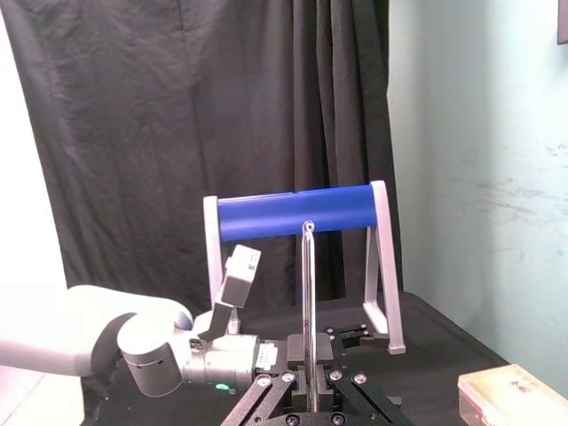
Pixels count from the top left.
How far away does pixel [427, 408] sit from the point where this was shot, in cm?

44.7

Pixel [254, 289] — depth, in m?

1.244

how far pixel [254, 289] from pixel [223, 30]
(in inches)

35.1

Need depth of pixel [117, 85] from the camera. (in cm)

127.0

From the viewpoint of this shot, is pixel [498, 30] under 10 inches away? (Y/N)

N

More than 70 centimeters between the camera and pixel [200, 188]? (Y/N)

Y

